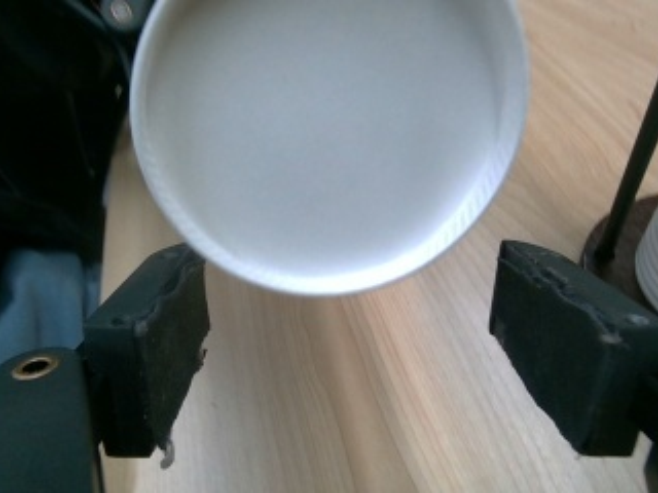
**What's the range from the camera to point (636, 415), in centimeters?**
6.9 centimeters.

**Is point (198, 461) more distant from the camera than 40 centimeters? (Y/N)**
N.

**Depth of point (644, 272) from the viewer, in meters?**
0.190 meters.

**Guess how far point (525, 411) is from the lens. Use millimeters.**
183 millimeters.

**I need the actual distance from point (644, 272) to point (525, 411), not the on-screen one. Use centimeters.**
7.7 centimeters.

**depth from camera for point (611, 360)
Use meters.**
0.067 meters.

